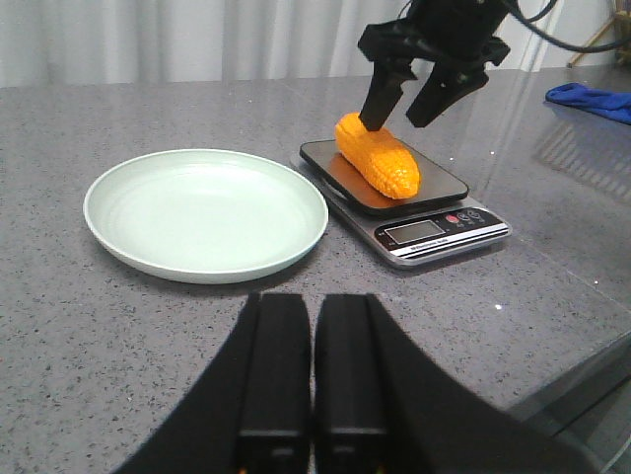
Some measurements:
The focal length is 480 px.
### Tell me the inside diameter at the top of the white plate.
19.0 cm

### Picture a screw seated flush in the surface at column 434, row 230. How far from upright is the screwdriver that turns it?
2°

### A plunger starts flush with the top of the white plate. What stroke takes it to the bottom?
2.3 cm

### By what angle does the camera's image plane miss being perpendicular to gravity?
57°

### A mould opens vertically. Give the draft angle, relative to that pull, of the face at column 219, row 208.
89°

